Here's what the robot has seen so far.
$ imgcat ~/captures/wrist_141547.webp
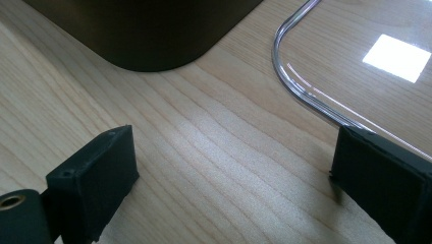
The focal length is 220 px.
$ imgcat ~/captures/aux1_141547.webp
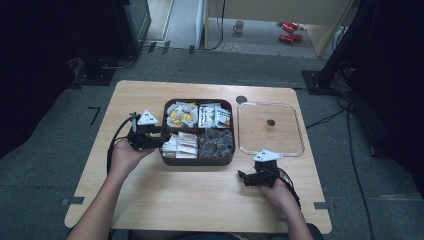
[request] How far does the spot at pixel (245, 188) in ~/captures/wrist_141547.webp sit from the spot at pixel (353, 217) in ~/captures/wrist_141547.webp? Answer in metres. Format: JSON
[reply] {"answer_m": 0.056}
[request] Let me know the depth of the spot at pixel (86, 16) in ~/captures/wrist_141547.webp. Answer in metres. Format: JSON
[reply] {"answer_m": 0.128}
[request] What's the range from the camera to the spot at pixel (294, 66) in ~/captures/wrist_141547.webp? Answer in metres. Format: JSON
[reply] {"answer_m": 0.154}
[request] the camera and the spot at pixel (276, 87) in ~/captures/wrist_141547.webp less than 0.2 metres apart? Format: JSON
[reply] {"answer": true}
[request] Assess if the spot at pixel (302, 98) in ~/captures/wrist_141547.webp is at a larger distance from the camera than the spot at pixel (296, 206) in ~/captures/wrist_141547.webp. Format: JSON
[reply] {"answer": true}
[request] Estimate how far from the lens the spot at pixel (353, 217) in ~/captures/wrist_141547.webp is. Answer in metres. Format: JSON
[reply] {"answer_m": 0.113}
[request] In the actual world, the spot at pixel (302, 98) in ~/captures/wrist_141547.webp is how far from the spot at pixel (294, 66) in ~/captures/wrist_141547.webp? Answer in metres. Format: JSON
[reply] {"answer_m": 0.027}
